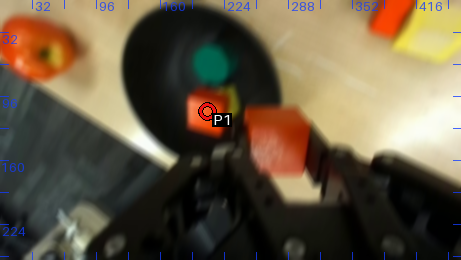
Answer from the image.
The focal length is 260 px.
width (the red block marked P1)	0.042 metres
